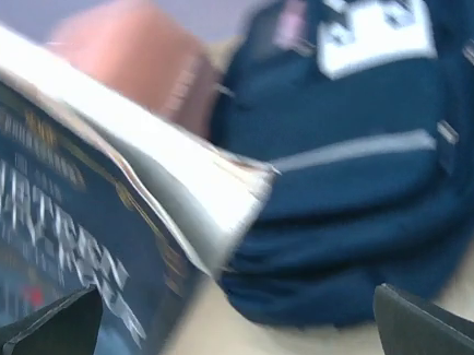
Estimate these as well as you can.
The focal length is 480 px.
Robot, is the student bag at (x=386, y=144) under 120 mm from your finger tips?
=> no
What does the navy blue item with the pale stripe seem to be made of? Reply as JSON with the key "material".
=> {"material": "fabric"}
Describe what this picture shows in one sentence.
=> A blurry close-up shows a dark-covered book with pale lettering at the left, in front of a navy blue bag-like item and a reddish-pink object, with dark gripper tips at the bottom corners.
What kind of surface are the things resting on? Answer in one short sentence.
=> They are on a plain, light beige surface.
